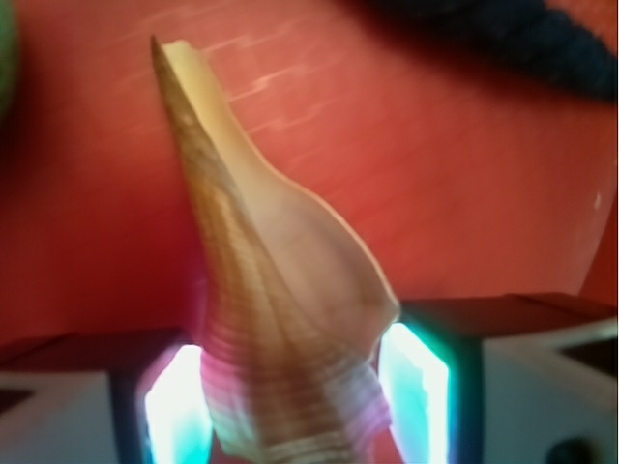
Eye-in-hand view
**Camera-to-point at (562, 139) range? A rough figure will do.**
8 cm

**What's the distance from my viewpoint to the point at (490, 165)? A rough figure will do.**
8 cm

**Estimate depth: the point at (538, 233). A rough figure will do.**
9 cm

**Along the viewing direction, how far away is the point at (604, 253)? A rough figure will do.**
9 cm

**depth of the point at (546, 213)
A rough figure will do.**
9 cm

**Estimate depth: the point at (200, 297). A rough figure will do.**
7 cm

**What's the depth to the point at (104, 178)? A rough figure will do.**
6 cm

